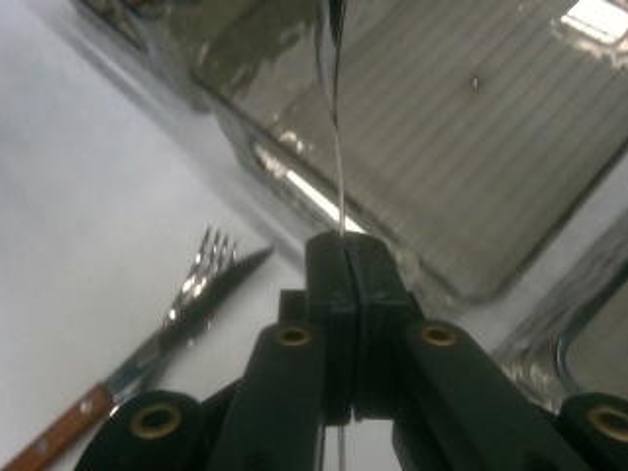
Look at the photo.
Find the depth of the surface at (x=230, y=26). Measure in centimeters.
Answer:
Estimated at 18 centimeters.
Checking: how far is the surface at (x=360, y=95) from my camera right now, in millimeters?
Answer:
The depth is 256 millimeters.
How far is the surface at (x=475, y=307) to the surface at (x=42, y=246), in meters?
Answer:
The distance is about 0.24 meters.
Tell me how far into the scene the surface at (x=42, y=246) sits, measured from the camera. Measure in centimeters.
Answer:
Close to 24 centimeters.
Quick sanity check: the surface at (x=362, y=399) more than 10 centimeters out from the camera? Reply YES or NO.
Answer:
NO
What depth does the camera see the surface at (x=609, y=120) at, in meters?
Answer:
0.24 meters.
